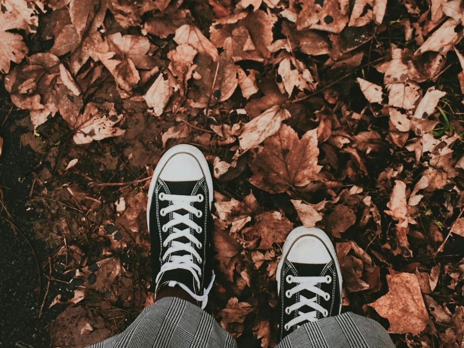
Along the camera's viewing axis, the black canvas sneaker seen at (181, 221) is 86.5 cm out.
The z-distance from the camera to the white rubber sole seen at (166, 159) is 86.3 cm.
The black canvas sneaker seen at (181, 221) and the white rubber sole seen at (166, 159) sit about 9.6 cm from each other.
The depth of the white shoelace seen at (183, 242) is 86.7 cm.
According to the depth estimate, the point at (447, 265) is 84.0 cm from the camera.
